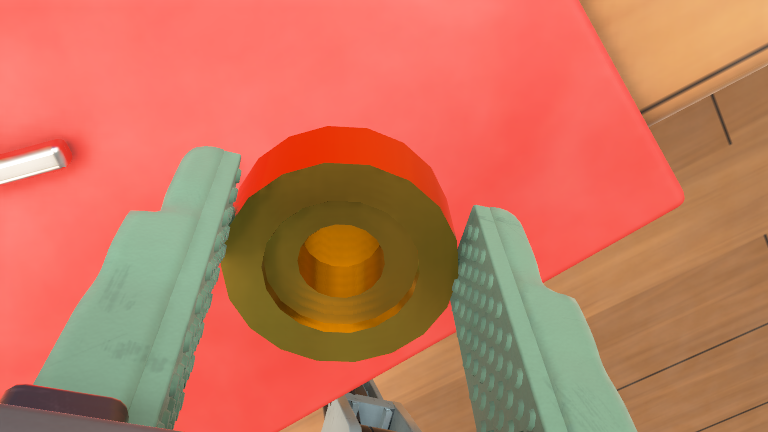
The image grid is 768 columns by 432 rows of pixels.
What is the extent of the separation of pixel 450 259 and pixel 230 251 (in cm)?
4.4

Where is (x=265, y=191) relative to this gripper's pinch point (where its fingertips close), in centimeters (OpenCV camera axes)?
(-1.5, -0.5, -1.3)

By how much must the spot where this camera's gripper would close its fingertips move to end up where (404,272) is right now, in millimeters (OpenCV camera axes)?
(11, 11, 1)

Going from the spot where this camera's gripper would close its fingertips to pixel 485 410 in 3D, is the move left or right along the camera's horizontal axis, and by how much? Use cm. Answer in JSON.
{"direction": "right", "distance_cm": 2.3}

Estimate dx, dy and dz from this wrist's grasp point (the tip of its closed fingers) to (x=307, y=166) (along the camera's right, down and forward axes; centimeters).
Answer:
(-0.7, -1.0, -1.5)

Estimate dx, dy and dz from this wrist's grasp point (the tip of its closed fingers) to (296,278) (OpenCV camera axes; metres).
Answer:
(-0.011, 0.012, 0.000)

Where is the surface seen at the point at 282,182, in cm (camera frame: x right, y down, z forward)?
(-1.9, -0.6, 13.9)

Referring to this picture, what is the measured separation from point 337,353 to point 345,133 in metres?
0.047

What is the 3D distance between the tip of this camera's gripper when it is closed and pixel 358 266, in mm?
16

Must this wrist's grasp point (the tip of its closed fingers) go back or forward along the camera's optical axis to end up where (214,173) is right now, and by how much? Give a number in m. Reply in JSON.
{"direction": "back", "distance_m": 0.020}

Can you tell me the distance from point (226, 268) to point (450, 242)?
45mm

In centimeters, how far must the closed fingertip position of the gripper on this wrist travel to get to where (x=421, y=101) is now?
7.4

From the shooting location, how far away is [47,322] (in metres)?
0.248

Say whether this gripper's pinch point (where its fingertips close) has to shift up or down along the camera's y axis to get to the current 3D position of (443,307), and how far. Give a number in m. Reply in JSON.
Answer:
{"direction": "down", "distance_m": 0.018}

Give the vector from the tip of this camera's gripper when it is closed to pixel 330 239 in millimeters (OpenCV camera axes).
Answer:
(-5, 4, 10)

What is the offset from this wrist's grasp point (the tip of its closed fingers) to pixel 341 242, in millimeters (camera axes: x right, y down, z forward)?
(-2, 5, 10)

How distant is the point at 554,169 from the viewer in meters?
0.229

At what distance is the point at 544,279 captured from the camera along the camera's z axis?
250 mm

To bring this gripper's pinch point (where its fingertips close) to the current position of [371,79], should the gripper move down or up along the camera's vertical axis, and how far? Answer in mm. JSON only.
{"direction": "up", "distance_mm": 40}

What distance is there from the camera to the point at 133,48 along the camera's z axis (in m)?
0.203
